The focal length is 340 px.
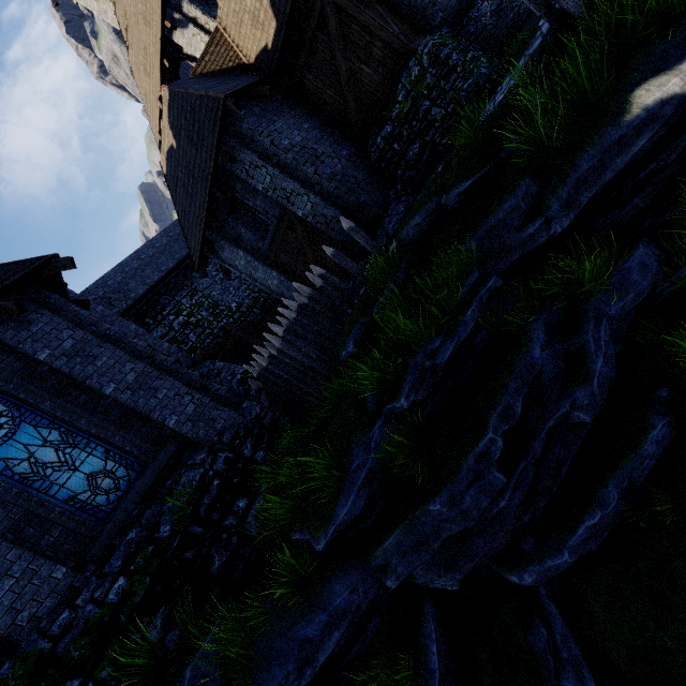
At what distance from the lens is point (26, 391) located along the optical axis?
705 centimetres

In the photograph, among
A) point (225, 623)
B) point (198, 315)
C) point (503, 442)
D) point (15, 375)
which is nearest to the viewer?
point (503, 442)

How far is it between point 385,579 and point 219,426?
16.1 feet

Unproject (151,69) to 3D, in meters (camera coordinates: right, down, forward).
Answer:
(-8.71, -12.47, 15.62)

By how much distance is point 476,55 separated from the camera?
372 inches

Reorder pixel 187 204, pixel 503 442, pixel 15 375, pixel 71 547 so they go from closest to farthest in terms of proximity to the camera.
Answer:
pixel 503 442, pixel 71 547, pixel 15 375, pixel 187 204

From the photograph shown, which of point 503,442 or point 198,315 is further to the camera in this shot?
point 198,315

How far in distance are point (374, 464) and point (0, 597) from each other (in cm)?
629

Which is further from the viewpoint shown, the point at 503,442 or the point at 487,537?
the point at 487,537

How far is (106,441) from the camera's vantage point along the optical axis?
7.54 meters

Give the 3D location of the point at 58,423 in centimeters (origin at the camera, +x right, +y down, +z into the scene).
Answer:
(-606, 172, 730)

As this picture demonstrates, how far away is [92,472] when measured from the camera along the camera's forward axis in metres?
7.15

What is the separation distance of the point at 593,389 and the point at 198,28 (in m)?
18.5

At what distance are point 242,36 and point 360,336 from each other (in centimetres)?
1178

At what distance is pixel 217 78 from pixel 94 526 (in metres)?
13.5

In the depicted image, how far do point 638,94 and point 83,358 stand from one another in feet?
35.7

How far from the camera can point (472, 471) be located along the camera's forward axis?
4.49 metres

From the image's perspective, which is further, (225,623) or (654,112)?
(225,623)

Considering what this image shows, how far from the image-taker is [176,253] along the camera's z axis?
24.6m

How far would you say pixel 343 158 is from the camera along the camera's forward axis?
11359 mm

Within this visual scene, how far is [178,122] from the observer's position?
11.5m

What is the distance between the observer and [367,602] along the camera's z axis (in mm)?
5402

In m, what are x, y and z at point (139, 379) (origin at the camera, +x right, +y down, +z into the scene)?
(-4.68, 0.85, 7.90)
